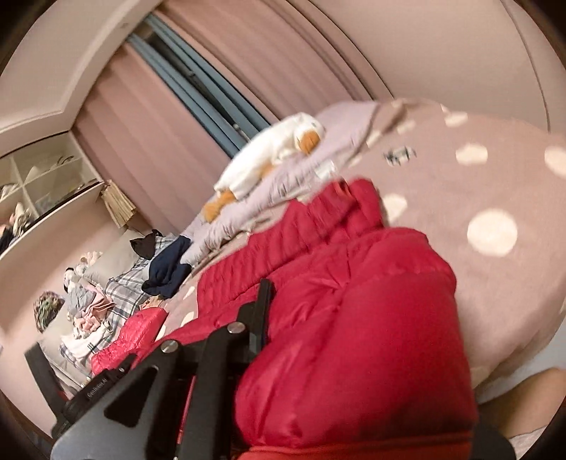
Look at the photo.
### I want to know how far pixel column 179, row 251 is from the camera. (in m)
1.011

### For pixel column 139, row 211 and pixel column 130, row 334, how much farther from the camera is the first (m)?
1.124

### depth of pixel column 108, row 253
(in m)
1.303

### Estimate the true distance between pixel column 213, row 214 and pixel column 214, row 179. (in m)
0.627

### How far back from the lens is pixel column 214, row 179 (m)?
1.589

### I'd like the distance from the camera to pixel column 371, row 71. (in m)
1.135

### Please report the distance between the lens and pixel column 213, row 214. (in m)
1.078

